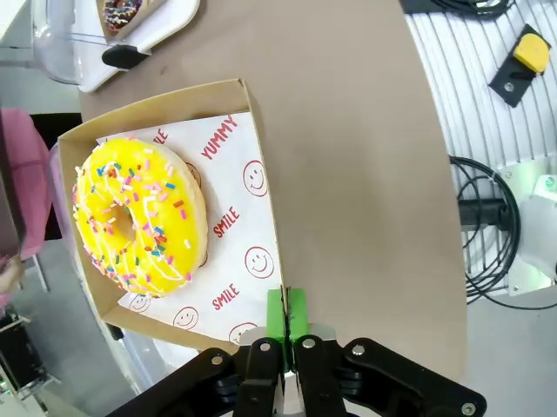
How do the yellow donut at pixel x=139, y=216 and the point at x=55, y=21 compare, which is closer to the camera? yellow donut at pixel x=139, y=216
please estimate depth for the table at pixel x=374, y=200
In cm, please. 38.0
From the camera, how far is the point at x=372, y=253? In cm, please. 39.6
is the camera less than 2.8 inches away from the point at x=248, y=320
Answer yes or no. No.
